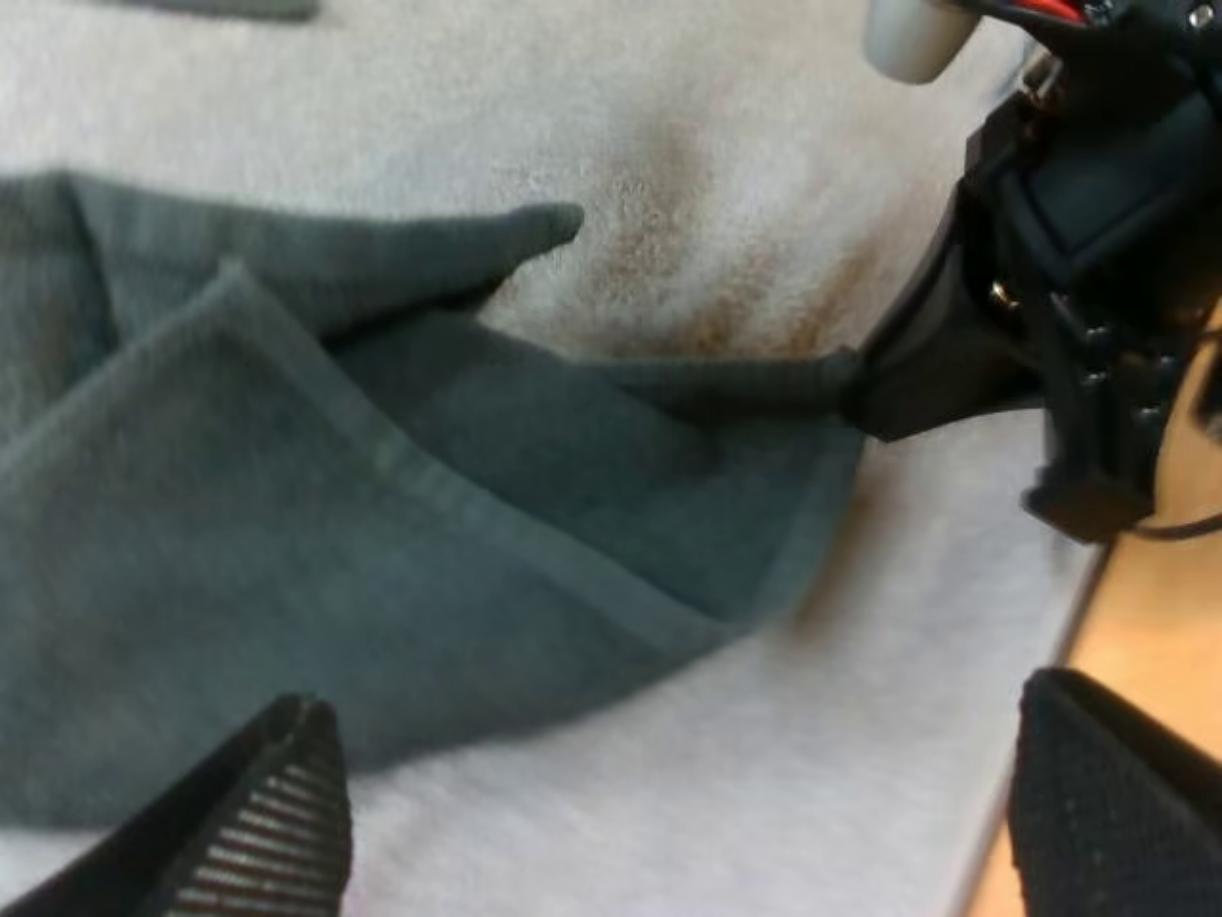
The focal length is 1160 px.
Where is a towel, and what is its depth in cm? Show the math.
Location: (380, 554)
Endpoints: (431, 220), (431, 747)
Size in pixels = 747 − 220 = 527 px
Actual size ≈ 16.0 cm
Depth = focal length × actual size ÷ size in pixels = 1160 × 16.0 ÷ 527 = 35.2 cm
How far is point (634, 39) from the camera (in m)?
0.464
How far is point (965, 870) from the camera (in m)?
0.353
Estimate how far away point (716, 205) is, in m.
0.438
